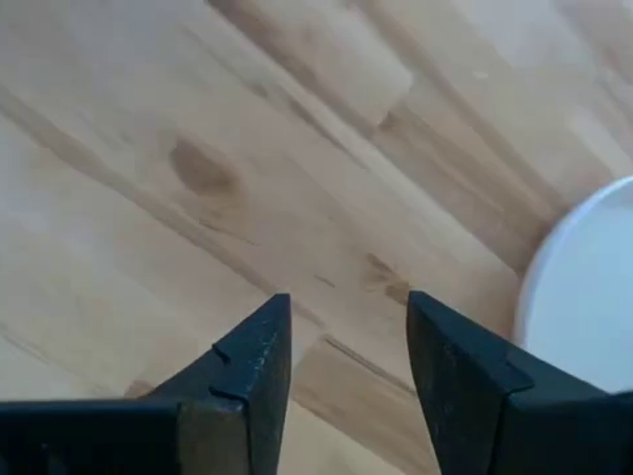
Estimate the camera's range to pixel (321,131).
Around 21.8 centimetres.
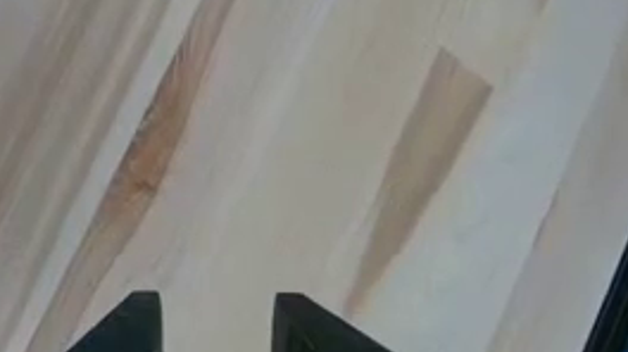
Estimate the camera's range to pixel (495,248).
Around 33.4 centimetres.
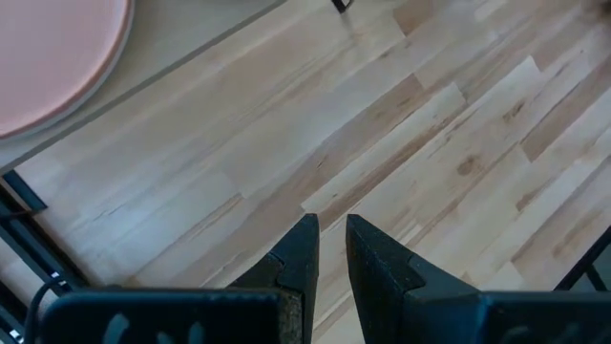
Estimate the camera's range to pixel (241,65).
Around 35.5 centimetres.
